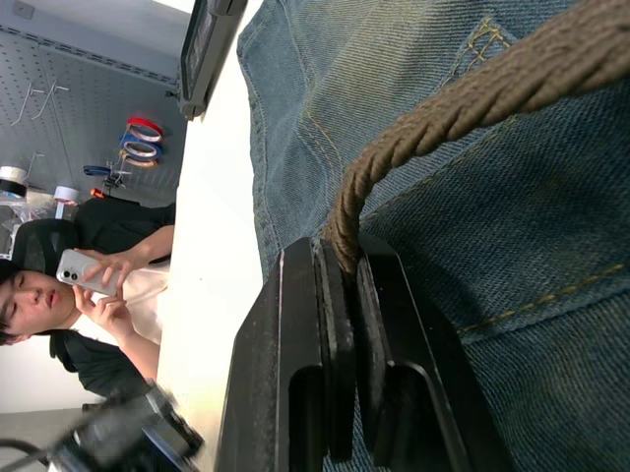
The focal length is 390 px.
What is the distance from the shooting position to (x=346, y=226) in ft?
0.252

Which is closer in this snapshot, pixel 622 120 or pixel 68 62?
pixel 622 120

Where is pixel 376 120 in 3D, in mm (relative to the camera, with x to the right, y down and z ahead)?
(22, -39, 138)

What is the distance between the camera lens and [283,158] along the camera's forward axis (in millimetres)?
197

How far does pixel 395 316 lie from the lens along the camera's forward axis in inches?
2.44

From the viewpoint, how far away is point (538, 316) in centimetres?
7.7

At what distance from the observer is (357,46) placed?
0.492 ft

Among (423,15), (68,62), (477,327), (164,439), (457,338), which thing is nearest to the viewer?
(457,338)

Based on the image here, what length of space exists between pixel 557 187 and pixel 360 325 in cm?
4.8

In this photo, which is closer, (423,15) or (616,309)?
(616,309)

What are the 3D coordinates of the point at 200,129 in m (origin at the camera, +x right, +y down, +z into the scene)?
(-0.176, -0.151, 0.587)

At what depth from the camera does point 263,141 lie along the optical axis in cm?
25.9

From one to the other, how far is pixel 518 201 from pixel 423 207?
0.023 meters

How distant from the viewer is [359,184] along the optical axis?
7.3 cm

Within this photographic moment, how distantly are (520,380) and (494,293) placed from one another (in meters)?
0.018

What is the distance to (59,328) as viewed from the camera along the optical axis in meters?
0.898

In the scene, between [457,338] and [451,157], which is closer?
[457,338]

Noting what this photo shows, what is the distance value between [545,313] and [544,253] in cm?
1.2

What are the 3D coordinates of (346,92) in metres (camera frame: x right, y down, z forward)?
(0.012, -0.053, 0.152)

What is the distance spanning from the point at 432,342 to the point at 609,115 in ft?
0.168

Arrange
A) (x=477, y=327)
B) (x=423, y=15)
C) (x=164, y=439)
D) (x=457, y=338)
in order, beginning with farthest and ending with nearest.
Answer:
(x=164, y=439)
(x=423, y=15)
(x=477, y=327)
(x=457, y=338)

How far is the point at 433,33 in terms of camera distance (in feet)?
0.381

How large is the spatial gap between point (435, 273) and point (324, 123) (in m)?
0.090
